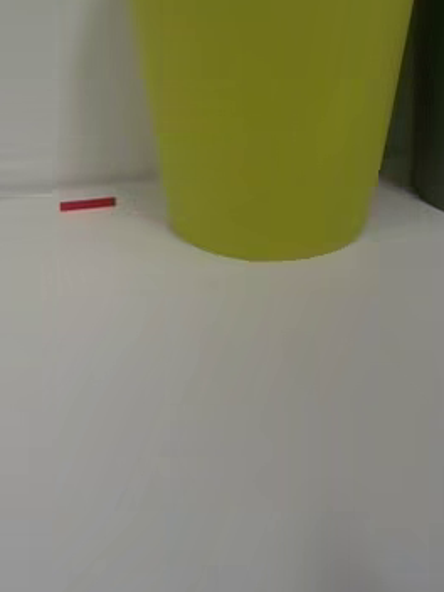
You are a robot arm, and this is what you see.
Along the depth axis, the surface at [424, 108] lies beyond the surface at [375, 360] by 6 inches.
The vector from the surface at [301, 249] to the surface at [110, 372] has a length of 7 inches.
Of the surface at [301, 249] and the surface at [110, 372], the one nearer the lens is the surface at [110, 372].
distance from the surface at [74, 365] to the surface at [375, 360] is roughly 7 inches
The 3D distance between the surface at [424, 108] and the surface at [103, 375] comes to 13 inches.
